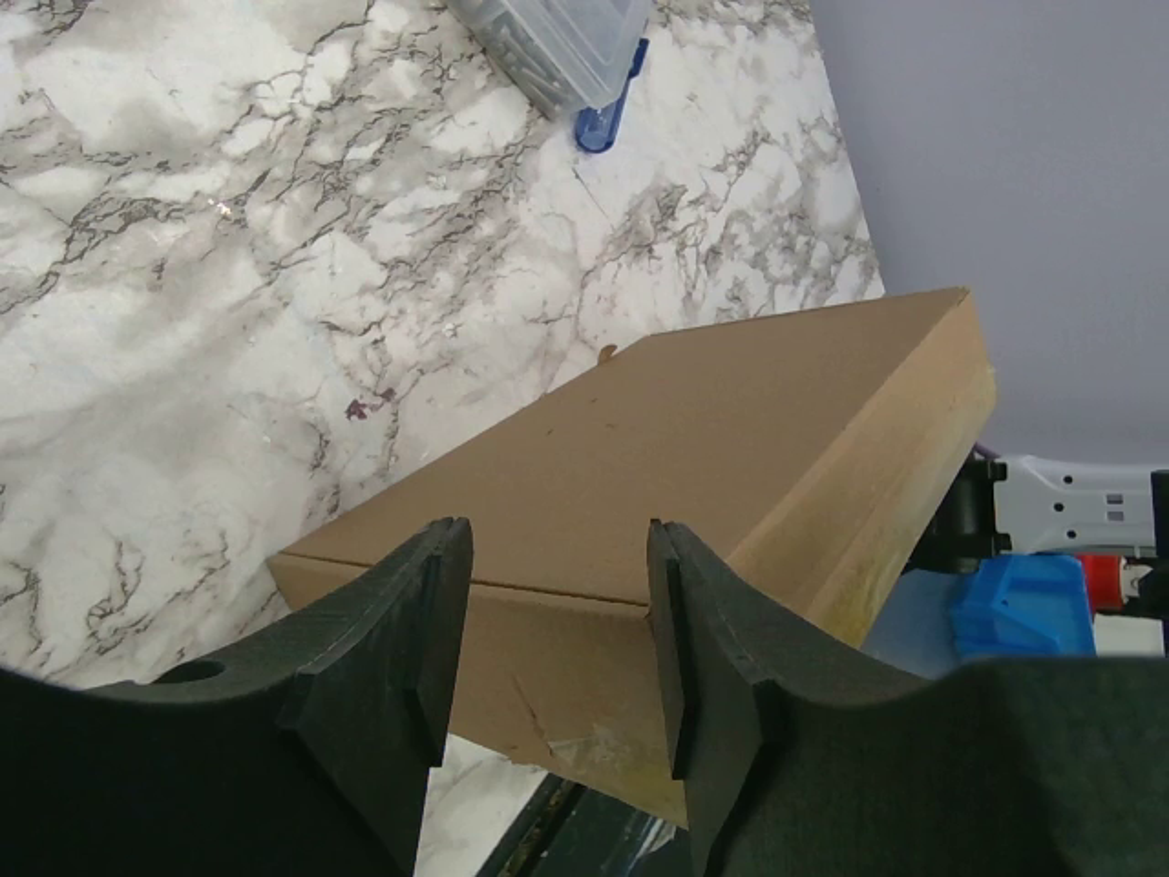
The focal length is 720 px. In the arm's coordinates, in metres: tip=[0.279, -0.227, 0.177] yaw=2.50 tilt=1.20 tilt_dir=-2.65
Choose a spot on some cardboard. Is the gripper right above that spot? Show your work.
Cardboard: at (806, 437)
Going straight down, the gripper lands at: (244, 539)
Gap right in the picture ≈ 0.096 m
Gap up in the picture ≈ 0.030 m
Picture right, in the arm's axes = (cos(yaw), sin(yaw)) = (cos(2.50), sin(2.50)) = (-0.801, 0.598)
Picture up, in the arm's axes = (-sin(yaw), cos(yaw)) = (-0.598, -0.801)
Move = gap right × picture right + gap up × picture up = 0.096 × (-0.801, 0.598) + 0.030 × (-0.598, -0.801) = (-0.095, 0.033) m
New position = tip + move = (0.279, -0.227) + (-0.095, 0.033) = (0.184, -0.194) m
Distance to move = √((-0.095)² + 0.033²) = 0.101 m
Lined up (within 0.02 m)? 0.101 ≥ 0.02, so no
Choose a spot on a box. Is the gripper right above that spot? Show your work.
Box: at (567, 50)
Going straight down, the gripper lands at: (244, 539)
Gap right in the picture ≈ 0.118 m
Gap up in the picture ≈ 0.234 m
Picture right, in the arm's axes = (cos(yaw), sin(yaw)) = (cos(2.50), sin(2.50)) = (-0.801, 0.598)
Picture up, in the arm's axes = (-sin(yaw), cos(yaw)) = (-0.598, -0.801)
Move = gap right × picture right + gap up × picture up = 0.118 × (-0.801, 0.598) + 0.234 × (-0.598, -0.801) = (-0.234, -0.117) m
New position = tip + move = (0.279, -0.227) + (-0.234, -0.117) = (0.045, -0.344) m
Distance to move = √((-0.234)² + (-0.117)²) = 0.262 m
Lined up (within 0.02 m)? 0.262 ≥ 0.02, so no
